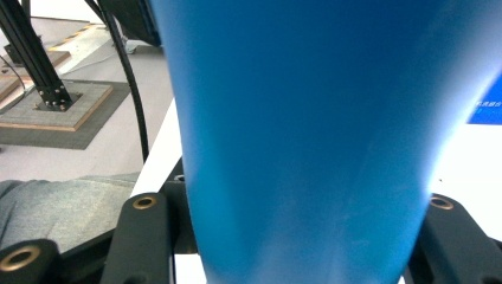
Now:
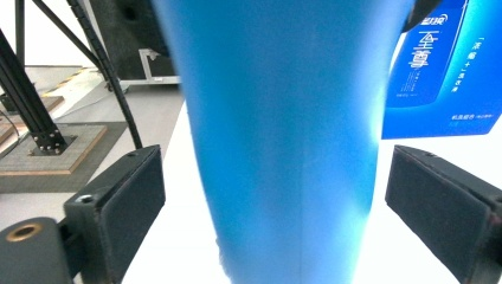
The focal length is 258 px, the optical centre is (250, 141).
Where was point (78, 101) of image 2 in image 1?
[85, 58]
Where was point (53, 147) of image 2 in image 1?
[59, 103]
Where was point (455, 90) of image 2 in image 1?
hidden
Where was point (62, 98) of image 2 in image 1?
[68, 54]
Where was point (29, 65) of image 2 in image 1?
[35, 16]
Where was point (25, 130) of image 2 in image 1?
[31, 84]
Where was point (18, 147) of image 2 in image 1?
[24, 100]
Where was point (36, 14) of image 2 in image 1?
out of view
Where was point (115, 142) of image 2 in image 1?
[120, 103]
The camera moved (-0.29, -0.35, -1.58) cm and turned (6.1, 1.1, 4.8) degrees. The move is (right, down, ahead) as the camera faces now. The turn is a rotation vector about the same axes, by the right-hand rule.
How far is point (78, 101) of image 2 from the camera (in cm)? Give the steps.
In image 1: (85, 58)
Lens distortion: small
Without the rotation = (85, 58) rotated by (-6.1, -1.1, -4.8) degrees = (77, 100)
Parallax in x = 77 - 78 = -1 px, too small to triangulate
Estimated depth ≈ 190.0 cm
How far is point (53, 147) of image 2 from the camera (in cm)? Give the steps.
In image 1: (59, 103)
Lens distortion: small
Without the rotation = (59, 103) rotated by (-6.1, -1.1, -4.8) degrees = (51, 147)
Parallax in x = 51 - 53 = -2 px, too small to triangulate
Estimated depth ≈ 134.6 cm
